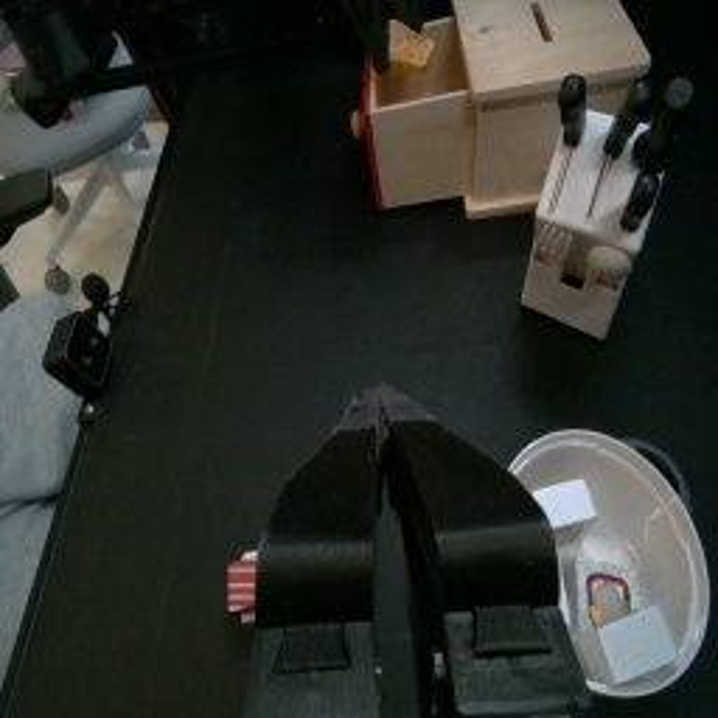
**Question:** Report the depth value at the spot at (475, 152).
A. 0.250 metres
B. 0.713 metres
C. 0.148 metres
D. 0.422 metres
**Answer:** D

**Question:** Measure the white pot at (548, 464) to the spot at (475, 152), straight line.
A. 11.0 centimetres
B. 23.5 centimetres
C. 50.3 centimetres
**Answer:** B

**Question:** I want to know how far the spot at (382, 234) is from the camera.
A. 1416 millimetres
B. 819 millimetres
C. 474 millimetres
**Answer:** C

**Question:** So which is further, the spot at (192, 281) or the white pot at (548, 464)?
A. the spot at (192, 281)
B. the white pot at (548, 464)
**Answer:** A

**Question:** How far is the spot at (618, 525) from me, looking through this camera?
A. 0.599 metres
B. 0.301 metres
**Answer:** B

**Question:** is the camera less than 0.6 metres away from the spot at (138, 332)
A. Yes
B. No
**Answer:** A

